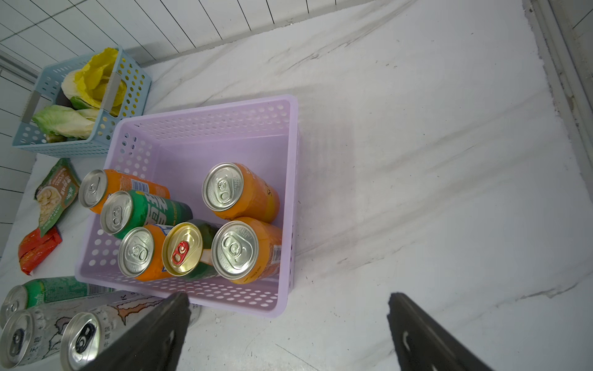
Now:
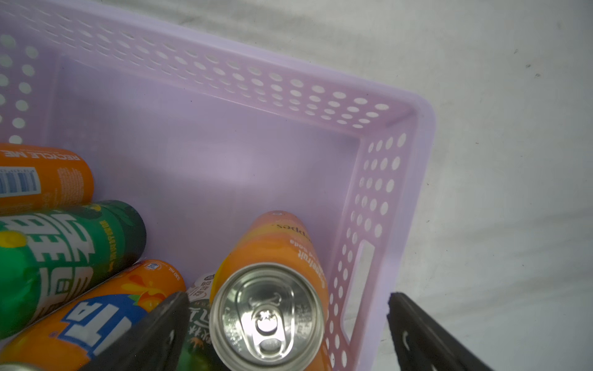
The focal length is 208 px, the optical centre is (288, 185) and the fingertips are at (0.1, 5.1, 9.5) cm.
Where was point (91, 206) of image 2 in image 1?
[168, 198]
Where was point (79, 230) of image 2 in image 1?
[162, 200]
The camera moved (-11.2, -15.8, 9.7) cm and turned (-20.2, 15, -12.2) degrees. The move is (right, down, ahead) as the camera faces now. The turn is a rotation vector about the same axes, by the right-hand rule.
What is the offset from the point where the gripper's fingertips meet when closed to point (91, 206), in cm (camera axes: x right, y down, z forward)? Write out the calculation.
In image 1: (168, 198)
Lens distortion: small
Corrected for the turn = (168, 198) rotated by (20.2, -15, 12.2) degrees = (75, 75)
Shift in y = 75 - 206 = -131 px
Pixels from centre = 75 - 185 = -110 px
Depth = (focal length × move down - pixels from centre × move ahead) / shift = (208 × (-15.8) - (-110) × 9.7) / (-131) = (-3286.4 - (-1067)) / (-131) = -2219.4 / (-131) = 16.9 cm
Right of the camera = (x - centre x) × depth / focal length = (91 - 288) × 16.9 / 208 = -16.0 cm
Down from the camera = (y - centre y) × depth / focal length = (206 - 185) × 16.9 / 208 = 1.7 cm
From the fingertips = (right, down, depth) - fingertips = (-16.0, 1.7, 16.9) - (0.1, 5.1, 9.5) = (-16.1, -3.4, 7.4) cm
Between the fingers? no
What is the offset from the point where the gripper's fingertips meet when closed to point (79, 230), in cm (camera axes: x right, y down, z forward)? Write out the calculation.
In image 1: (162, 200)
Lens distortion: small
Corrected for the turn = (162, 200) rotated by (20.2, -15, 12.2) degrees = (66, 76)
Shift in y = 76 - 230 = -154 px
Pixels from centre = 76 - 185 = -109 px
Depth = (focal length × move down - pixels from centre × move ahead) / shift = (208 × (-15.8) - (-109) × 9.7) / (-154) = (-3286.4 - (-1057.3)) / (-154) = -2229.1 / (-154) = 14.5 cm
Right of the camera ≈ -14.6 cm
Down from the camera ≈ 2.9 cm
From the fingertips = (right, down, depth) - fingertips = (-14.6, 2.9, 14.5) - (0.1, 5.1, 9.5) = (-14.7, -2.2, 5.0) cm
Between the fingers? no
